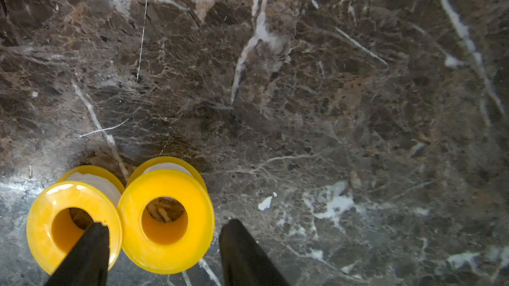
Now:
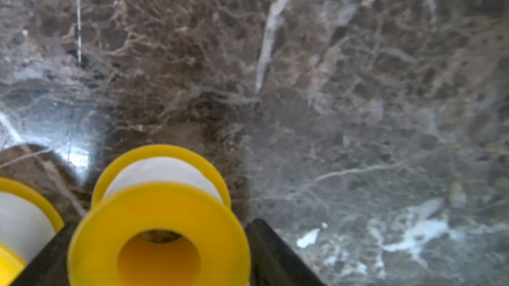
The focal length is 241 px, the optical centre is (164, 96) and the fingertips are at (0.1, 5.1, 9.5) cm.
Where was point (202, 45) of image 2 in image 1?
[202, 75]
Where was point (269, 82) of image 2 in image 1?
[238, 98]
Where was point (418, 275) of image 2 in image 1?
[340, 239]
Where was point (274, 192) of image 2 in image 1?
[242, 167]
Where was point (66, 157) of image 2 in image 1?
[120, 133]
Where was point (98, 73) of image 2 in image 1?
[146, 86]
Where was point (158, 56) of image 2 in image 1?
[179, 79]
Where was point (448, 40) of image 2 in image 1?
[332, 83]
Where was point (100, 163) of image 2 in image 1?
[140, 139]
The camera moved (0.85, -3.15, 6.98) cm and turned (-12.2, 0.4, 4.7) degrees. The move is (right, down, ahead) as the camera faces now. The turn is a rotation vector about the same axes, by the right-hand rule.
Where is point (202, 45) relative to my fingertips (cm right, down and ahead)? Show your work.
Same point in image 1: (202, 75)
Lens distortion: small
Without the rotation = (202, 75) rotated by (12.2, -0.4, -4.7) degrees = (198, 18)
Parallax in y = 18 - 45 = -27 px
Pixels from centre = 18 - 96 = -78 px
Depth = (focal length · move down - pixels from centre · move ahead) / parallax = (241 · (-3.15) - (-78) · 6.98) / (-27) = (-759.15 - (-544.44)) / (-27) = -214.71 / (-27) = 8.0 cm
Right of the camera = (x - centre x) · depth / focal length = (202 - 164) · 8.0 / 241 = 1.3 cm
Down from the camera = (y - centre y) · depth / focal length = (45 - 96) · 8.0 / 241 = -1.7 cm
Offset = (right, down, depth) - fingertips = (1.3, -1.7, 8.0) - (0.1, 5.1, 9.5) = (1.2, -6.8, -1.5) cm
If I closed now, would that point be between the fingertips? no
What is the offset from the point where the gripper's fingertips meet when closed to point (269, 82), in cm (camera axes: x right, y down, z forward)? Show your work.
Same point in image 1: (238, 98)
Lens distortion: small
Without the rotation = (238, 98) rotated by (12.2, -0.4, -4.7) degrees = (236, 40)
Parallax in y = 40 - 82 = -42 px
Pixels from centre = 40 - 96 = -56 px
Depth = (focal length · move down - pixels from centre · move ahead) / parallax = (241 · (-3.15) - (-56) · 6.98) / (-42) = (-759.15 - (-390.88)) / (-42) = -368.27 / (-42) = 8.8 cm
Right of the camera = (x - centre x) · depth / focal length = (269 - 164) · 8.8 / 241 = 3.8 cm
Down from the camera = (y - centre y) · depth / focal length = (82 - 96) · 8.8 / 241 = -0.5 cm
Offset = (right, down, depth) - fingertips = (3.8, -0.5, 8.8) - (0.1, 5.1, 9.5) = (3.7, -5.6, -0.7) cm
If I closed now, would that point be between the fingertips? no
